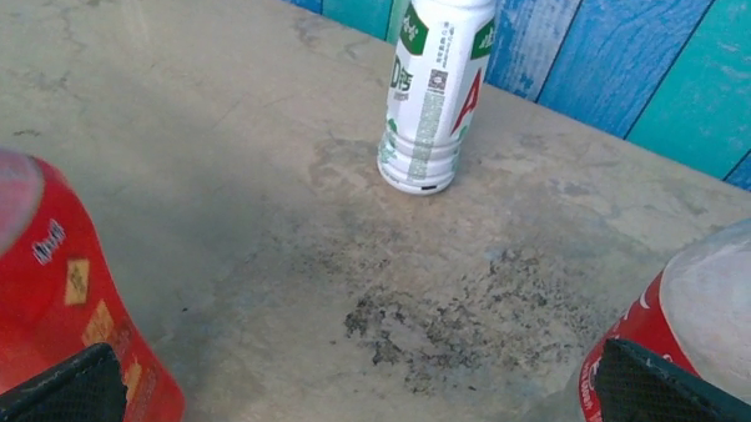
If a horizontal line sweeps up the photo from its bottom edge, which would it touch first, the red bottle @ (34, 291) or the white bottle @ (444, 44)? -> The red bottle
In a nearest-first ordering of the red bottle @ (34, 291) and the white bottle @ (444, 44) by distance from the camera, would placing the white bottle @ (444, 44) first be correct or wrong? -> Wrong
If the white bottle @ (444, 44) were moved to the other side of the red bottle @ (34, 291), which way would it travel in the picture, right or left? -> Left
After an up-down flip of the picture, where would the red bottle @ (34, 291) sit relative to the white bottle @ (444, 44): left or right? -> Left
Dragging both straight at the camera, does the white bottle @ (444, 44) reach it after the red bottle @ (34, 291)? -> Yes
